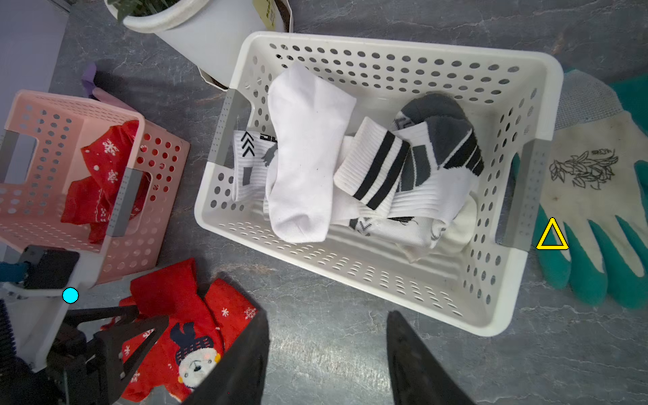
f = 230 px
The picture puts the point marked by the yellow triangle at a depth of 21.0 centimeters.
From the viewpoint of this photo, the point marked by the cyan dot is 19.7 centimeters away.
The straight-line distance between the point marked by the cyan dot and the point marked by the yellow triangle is 43.6 centimeters.
